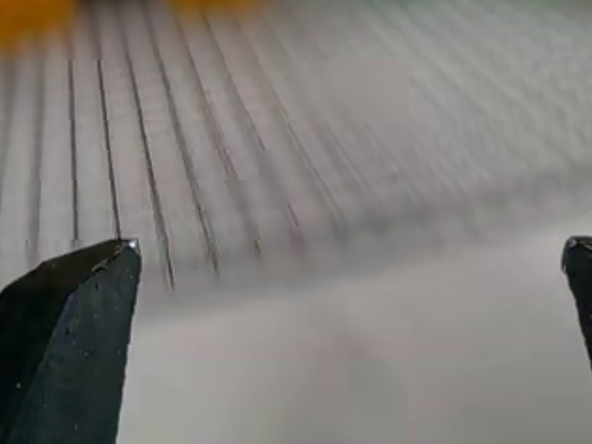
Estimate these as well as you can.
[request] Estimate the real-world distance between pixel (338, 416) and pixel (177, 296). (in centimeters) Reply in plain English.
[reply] Going straight from pixel (338, 416) to pixel (177, 296) covers 5.4 cm.
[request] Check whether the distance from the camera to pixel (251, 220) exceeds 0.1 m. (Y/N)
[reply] Y
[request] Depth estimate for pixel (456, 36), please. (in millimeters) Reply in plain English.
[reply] The z-distance from the camera to pixel (456, 36) is 297 mm.
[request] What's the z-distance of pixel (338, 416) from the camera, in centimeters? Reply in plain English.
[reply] From the lens, pixel (338, 416) is about 14.8 cm away.
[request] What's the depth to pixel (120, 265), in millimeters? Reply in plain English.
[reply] Seen from the camera, pixel (120, 265) lies at a depth of 95 mm.
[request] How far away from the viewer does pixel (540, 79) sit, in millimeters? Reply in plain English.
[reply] The z-distance from the camera to pixel (540, 79) is 263 mm.
